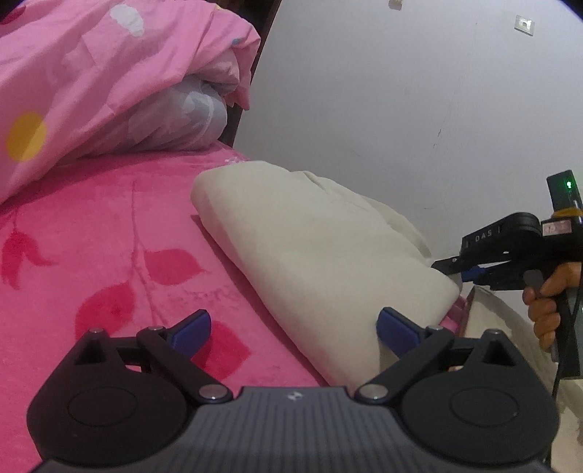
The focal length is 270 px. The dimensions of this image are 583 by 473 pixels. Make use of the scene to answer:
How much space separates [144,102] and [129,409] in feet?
1.273

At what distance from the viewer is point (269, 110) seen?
55.55 inches

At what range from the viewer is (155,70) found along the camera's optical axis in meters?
0.283

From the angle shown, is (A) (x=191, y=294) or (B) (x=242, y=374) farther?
(A) (x=191, y=294)

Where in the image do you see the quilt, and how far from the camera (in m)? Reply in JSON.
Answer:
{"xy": [90, 80], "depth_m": 0.200}

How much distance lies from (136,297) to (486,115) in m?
1.112

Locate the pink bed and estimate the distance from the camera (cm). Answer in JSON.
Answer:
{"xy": [90, 225], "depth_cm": 19.9}

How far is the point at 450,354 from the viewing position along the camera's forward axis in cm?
8.4

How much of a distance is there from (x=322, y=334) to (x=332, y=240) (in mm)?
72

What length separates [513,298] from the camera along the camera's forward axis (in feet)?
2.536

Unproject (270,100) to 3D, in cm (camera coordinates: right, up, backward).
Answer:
(-13.3, 86.5, -138.8)

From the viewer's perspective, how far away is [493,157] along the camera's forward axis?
0.741 m

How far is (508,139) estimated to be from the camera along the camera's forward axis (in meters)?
0.686

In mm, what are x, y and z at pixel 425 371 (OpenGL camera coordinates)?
(41, -37, -72)

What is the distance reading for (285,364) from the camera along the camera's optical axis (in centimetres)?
15.5

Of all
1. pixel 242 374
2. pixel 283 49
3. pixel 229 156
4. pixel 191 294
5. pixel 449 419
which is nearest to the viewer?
pixel 449 419

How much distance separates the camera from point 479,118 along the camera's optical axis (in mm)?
737

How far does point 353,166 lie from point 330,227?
102.9cm

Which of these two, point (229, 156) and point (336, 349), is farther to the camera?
point (229, 156)
